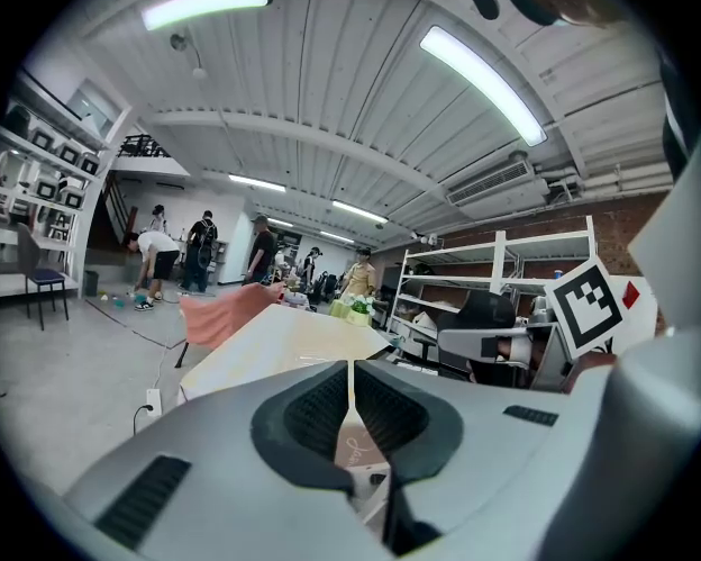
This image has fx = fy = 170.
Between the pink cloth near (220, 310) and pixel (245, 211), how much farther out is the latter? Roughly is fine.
12 feet.
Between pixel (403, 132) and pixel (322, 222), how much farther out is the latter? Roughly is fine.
13 feet.
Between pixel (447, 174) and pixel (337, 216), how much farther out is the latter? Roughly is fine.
9 feet.
